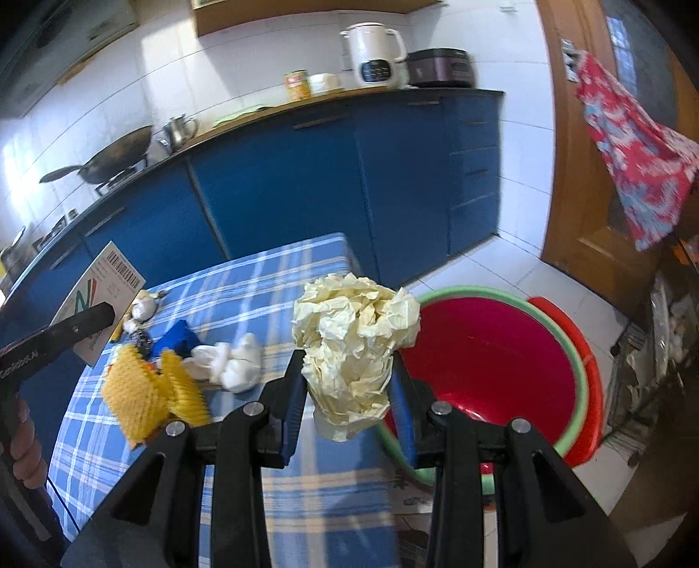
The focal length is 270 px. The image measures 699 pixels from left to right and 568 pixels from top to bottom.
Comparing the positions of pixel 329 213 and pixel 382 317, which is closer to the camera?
pixel 382 317

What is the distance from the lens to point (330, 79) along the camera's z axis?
0.775 metres

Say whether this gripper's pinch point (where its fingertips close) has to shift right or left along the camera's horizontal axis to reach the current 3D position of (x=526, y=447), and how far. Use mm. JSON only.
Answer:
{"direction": "right", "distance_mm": 45}

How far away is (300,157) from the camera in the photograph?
668 mm

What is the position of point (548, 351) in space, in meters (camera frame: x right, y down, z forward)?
(0.246, 0.076, 0.254)

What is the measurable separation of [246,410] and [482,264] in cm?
127.4

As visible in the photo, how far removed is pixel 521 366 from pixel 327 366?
0.328 metres

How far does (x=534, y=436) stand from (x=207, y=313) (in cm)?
41.0

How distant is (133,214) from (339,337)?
2.385 ft

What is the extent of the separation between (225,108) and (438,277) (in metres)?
1.202

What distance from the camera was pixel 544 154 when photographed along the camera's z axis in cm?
80.6

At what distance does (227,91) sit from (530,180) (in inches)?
54.70

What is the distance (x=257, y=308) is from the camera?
0.348 metres

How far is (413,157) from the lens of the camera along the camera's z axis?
0.828 meters

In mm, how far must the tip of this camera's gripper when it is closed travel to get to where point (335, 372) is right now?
29

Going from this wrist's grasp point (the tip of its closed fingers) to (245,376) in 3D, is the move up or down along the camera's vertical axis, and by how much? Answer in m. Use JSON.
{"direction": "down", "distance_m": 0.048}

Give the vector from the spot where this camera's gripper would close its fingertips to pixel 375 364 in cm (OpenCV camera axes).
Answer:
(1.0, -0.6, -2.3)

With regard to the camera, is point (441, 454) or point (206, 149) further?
point (206, 149)

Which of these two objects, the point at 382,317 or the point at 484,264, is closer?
the point at 382,317

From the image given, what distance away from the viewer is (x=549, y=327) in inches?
9.93

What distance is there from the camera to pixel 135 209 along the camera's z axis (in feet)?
1.689

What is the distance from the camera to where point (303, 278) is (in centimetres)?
38.3

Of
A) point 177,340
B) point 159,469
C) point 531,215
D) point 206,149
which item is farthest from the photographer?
point 531,215

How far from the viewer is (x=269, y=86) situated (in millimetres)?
888

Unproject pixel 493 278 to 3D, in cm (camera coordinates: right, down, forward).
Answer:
(64.9, -4.7, 106.5)

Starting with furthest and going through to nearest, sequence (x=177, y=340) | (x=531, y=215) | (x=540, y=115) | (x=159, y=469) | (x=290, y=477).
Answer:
(x=531, y=215)
(x=540, y=115)
(x=177, y=340)
(x=290, y=477)
(x=159, y=469)

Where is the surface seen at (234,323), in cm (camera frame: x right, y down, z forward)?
(-15.3, 4.5, 33.9)
